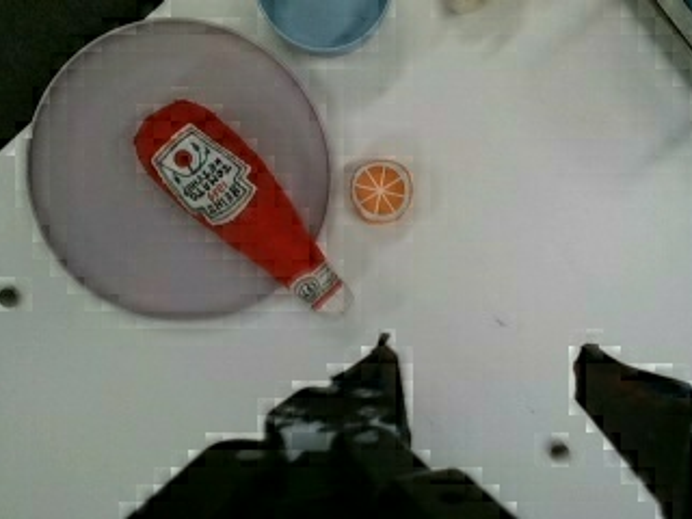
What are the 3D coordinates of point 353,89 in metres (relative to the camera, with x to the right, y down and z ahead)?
(0.006, -0.141, 0.553)

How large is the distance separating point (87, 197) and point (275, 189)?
156 mm

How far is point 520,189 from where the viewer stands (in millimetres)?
549

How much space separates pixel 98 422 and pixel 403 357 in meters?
0.257

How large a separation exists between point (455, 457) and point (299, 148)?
0.283 m

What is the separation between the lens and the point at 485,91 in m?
0.551

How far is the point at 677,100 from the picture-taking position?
0.544 m

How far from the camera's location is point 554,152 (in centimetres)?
54.9

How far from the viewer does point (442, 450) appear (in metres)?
0.548

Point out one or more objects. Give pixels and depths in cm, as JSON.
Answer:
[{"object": "orange slice", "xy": [381, 191], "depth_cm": 54.7}, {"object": "plate", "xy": [100, 217], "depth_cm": 55.2}]

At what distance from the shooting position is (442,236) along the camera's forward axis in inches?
21.68

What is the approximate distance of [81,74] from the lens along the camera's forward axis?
0.523 meters

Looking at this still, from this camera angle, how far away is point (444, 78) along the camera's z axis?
21.72 inches

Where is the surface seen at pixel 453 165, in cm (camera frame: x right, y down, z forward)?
(8.9, -7.8, 55.1)

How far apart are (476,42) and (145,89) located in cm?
27.2
